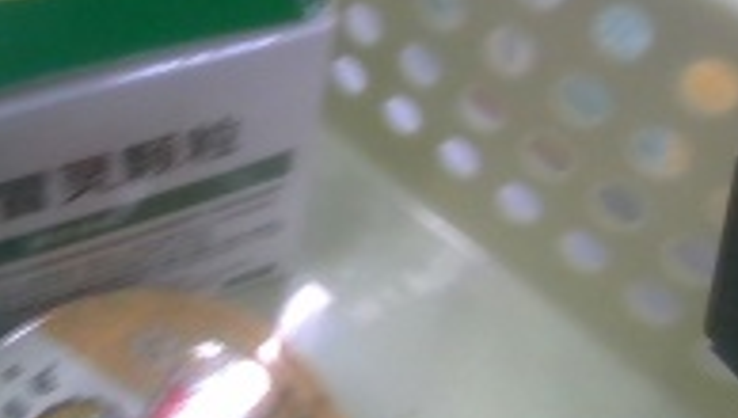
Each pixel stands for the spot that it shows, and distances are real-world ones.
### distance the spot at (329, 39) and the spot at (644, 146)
0.06 metres

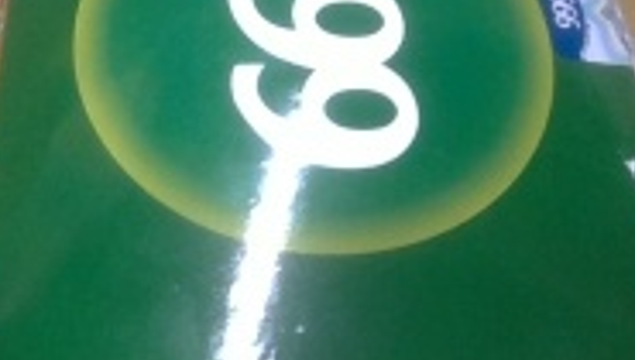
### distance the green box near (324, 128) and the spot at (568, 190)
0.02 metres

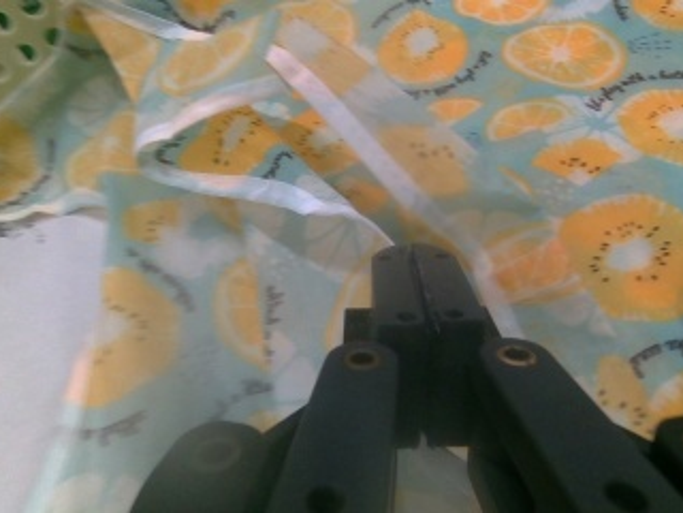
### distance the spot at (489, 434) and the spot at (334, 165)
0.11 metres

